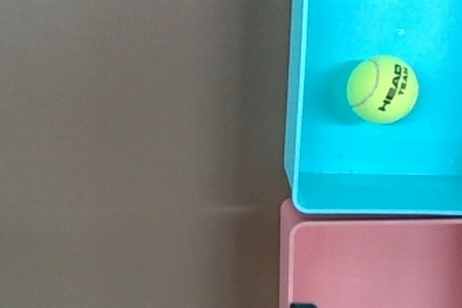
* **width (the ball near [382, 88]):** 6 cm
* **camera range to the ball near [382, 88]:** 50 cm
